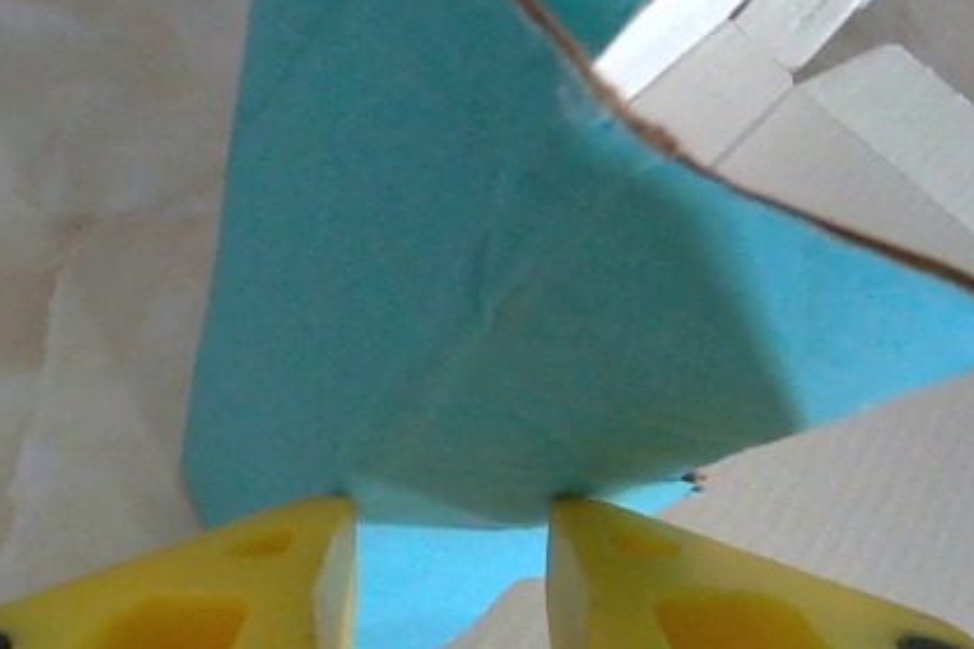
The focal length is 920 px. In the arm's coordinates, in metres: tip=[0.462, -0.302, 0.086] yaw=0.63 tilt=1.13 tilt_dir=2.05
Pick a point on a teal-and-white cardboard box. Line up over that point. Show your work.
Teal-and-white cardboard box: pixel (491, 301)
Spot straight below the gripper: (450, 544)
Gap right in the image ≈ -0.009 m (as if seen from straight overhead; perspective puts the point's pixel right of the landing spot)
Gap up in the image ≈ 0.005 m
Image right, in the arm's axes = (cos(yaw), sin(yaw)) = (cos(0.63), sin(0.63)) = (0.808, 0.589)
Image up, in the arm's axes = (-sin(yaw), cos(yaw)) = (-0.589, 0.808)
Move = gap right · image right + gap up · image up = -0.009 · (0.808, 0.589) + 0.005 · (-0.589, 0.808) = (-0.010, -0.001) m
Target = tip + move = (0.462, -0.302) + (-0.010, -0.001) = (0.452, -0.303) m
Distance to move = √((-0.010)² + (-0.001)²) = 0.010 m
Already lined up (within 0.02 m)? 0.010 < 0.02, so yes
